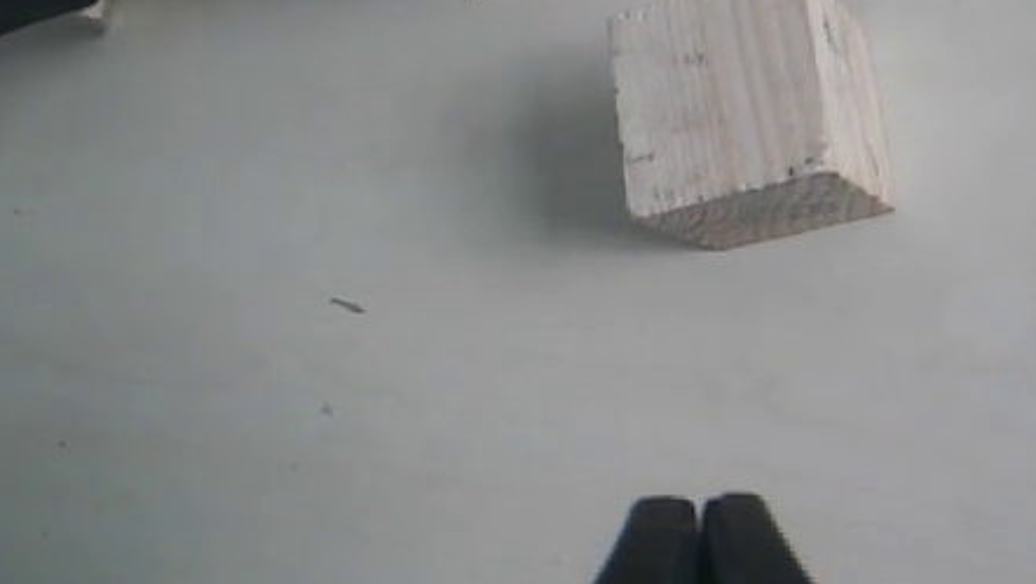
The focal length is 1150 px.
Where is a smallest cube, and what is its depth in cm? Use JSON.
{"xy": [748, 109], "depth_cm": 25.6}
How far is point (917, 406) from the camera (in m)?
0.280
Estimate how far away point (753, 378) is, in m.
0.300
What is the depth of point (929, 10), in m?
0.292
